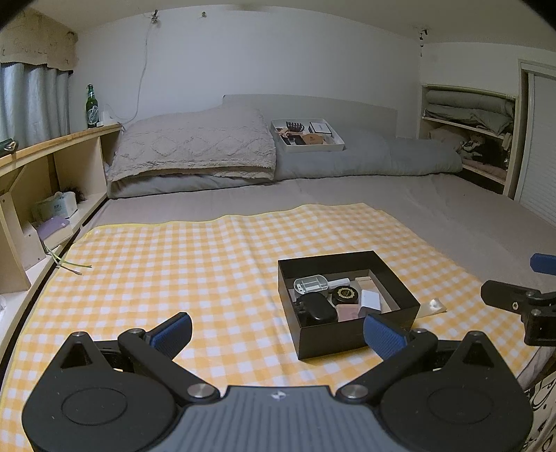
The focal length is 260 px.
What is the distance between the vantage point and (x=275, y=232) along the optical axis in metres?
0.720

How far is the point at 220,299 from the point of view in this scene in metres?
0.466

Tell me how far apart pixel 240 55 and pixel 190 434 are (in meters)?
1.520

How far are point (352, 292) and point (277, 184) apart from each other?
758 millimetres

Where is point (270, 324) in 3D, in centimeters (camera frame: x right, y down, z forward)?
(-1.2, 16.2, 40.7)

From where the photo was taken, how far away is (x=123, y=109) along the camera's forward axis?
1.112 meters

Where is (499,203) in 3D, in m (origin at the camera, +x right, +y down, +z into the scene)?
(1.151, -0.158, 0.990)

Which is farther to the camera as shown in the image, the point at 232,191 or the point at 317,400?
the point at 232,191

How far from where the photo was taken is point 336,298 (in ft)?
1.452

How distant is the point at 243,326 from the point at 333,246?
33.6 cm

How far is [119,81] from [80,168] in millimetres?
550

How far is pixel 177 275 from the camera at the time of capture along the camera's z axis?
52.0 centimetres

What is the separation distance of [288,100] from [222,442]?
1.531m

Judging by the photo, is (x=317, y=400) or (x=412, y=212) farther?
(x=412, y=212)

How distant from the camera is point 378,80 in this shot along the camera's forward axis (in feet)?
4.752

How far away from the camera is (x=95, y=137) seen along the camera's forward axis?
84.0 cm

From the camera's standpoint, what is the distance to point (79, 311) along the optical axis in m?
0.362

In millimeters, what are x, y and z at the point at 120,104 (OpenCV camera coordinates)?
(-830, -672, 1092)

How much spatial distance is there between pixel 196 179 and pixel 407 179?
1.052m

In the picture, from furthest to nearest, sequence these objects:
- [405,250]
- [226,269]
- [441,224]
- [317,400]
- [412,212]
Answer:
[412,212], [441,224], [405,250], [226,269], [317,400]

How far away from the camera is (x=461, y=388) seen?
47mm

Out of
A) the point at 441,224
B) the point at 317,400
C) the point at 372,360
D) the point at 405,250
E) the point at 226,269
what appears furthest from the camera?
the point at 441,224

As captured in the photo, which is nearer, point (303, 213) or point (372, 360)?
point (372, 360)
